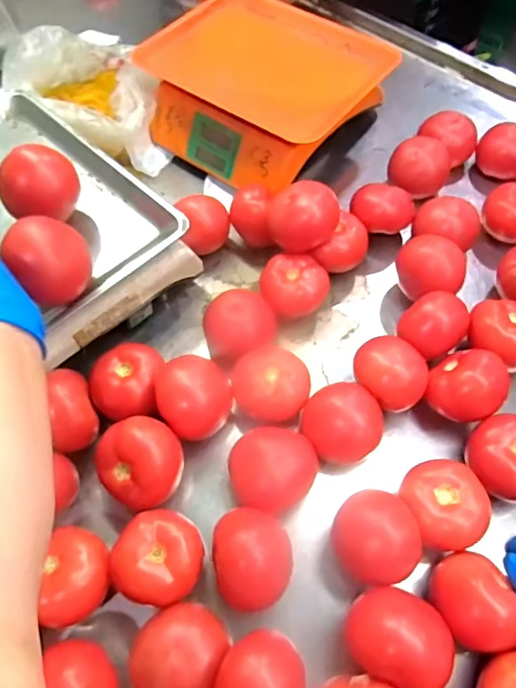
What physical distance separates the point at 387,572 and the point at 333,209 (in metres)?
0.363

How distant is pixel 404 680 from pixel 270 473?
18.5 centimetres

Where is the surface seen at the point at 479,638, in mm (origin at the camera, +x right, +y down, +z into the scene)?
(172, 228, 406)

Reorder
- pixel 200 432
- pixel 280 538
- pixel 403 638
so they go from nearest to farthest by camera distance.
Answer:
1. pixel 403 638
2. pixel 280 538
3. pixel 200 432

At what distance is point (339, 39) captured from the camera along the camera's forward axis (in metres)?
0.688

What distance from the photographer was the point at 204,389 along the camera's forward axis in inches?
20.05

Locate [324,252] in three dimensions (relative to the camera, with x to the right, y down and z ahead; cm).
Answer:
(7.7, -10.6, 59.4)

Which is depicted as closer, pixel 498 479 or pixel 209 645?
pixel 209 645

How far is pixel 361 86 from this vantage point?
2.119 ft

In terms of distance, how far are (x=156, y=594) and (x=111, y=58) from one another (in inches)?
31.34

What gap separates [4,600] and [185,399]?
270 mm

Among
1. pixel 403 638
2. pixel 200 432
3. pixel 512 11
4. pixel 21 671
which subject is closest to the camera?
pixel 21 671

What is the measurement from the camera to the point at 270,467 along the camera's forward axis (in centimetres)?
48.1

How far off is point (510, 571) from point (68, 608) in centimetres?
36.7

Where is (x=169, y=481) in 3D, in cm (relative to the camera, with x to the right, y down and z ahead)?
(-8.1, 12.4, 47.0)

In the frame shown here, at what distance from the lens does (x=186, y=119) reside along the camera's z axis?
2.240 ft

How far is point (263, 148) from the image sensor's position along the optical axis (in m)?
0.646

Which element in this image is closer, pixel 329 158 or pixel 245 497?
pixel 245 497

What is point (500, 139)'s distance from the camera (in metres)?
0.685

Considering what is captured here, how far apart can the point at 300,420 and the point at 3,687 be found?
348 millimetres

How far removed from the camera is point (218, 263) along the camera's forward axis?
65.1 centimetres

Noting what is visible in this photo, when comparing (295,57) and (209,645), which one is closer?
(209,645)

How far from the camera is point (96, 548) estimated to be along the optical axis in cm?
44.0
